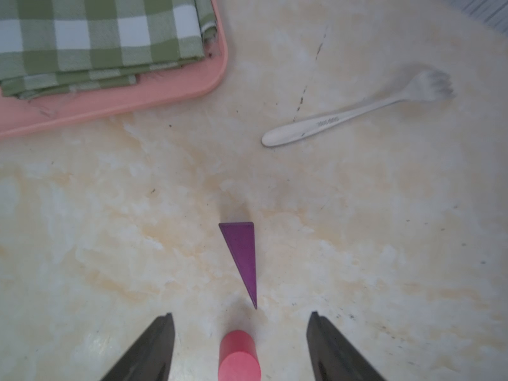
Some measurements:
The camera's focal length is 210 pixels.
- you need to point at the metal fork at pixel (x=351, y=112) - up or down in your camera picture? Return JSON.
- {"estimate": "up"}
- Across and up/down, how far is the pink cylinder at pixel (x=239, y=356) from where the TCP is pointing, in centimetres? No need to be exact. Return JSON. Use signs: + is right and up.
- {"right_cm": 0, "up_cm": -7}
- How far past the fingertips, in the pointing direction, is the pink cylinder at pixel (x=239, y=356), in centimetres? No need to be exact. Return JSON.
- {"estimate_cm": 2}
- Along the gripper's pointing direction, how far is the fingertip plane from the purple wedge at pixel (x=240, y=257), in centimetres? No need to be exact. Return JSON.
- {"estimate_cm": 6}
- How far forward must the end effector still travel before its fingertips come level with the metal fork at pixel (x=351, y=112), in centimetres? No need to be exact. Return JSON.
- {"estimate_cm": 14}
